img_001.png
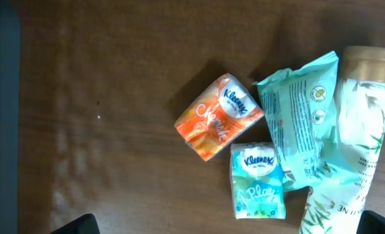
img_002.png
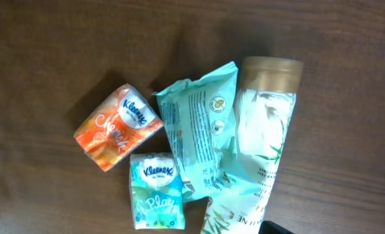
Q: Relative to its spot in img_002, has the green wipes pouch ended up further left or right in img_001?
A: right
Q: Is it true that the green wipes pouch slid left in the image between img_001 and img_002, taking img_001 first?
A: yes
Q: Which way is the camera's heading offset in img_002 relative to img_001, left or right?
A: right
